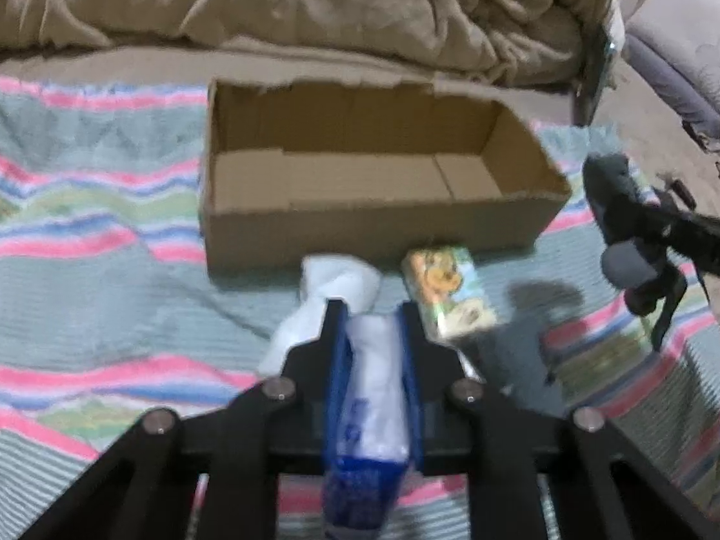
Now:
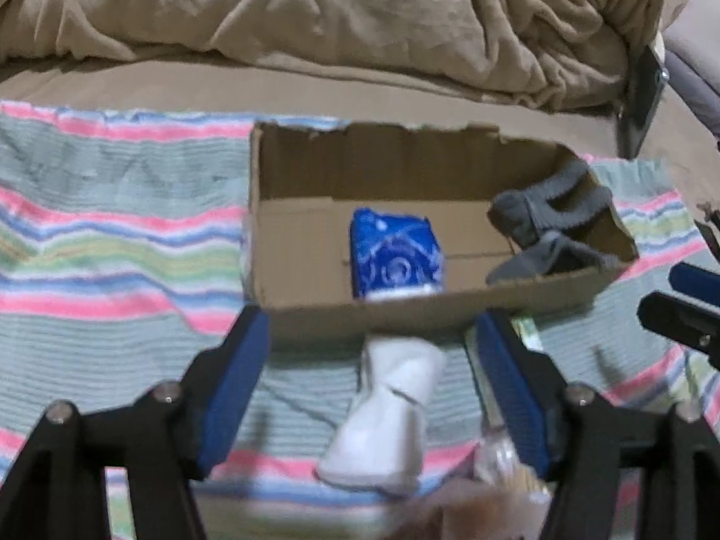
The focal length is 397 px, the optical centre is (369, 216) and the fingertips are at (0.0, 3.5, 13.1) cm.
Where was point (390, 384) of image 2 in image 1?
[322, 293]
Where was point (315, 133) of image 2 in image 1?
[264, 90]
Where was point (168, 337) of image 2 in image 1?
[132, 266]
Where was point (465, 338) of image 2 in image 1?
[402, 266]
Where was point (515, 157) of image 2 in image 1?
[451, 113]
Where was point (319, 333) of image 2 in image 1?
[265, 259]
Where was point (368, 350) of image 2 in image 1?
[304, 266]
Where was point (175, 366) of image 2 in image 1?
[135, 287]
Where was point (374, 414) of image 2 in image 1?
[306, 318]
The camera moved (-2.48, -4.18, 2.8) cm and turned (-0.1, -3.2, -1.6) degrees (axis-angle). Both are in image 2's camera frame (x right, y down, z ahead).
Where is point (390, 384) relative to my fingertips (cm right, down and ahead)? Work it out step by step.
Same point in image 1: (322, 293)
Lens distortion: too large to triangulate
Depth by eye ≈ 18.5 cm
Right of the camera ≈ 1.0 cm
Down from the camera ≈ 8.4 cm
From the fingertips = (right, down, depth) - fingertips = (1.0, 8.4, 18.5) - (0.0, 3.5, 13.1) = (1.0, 4.9, 5.4) cm
Between the fingers? no
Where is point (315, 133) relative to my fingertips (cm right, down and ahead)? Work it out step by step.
Same point in image 1: (264, 90)
Lens distortion: too large to triangulate
Depth by eye ≈ 24.9 cm
Right of the camera = (x - centre x) · depth / focal length = (315 - 369) · 24.9 / 397 = -3.4 cm
Down from the camera = (y - centre y) · depth / focal length = (133 - 216) · 24.9 / 397 = -5.2 cm
From the fingertips = (right, down, depth) - fingertips = (-3.4, -5.2, 24.9) - (0.0, 3.5, 13.1) = (-3.4, -8.7, 11.8) cm
Between the fingers? no
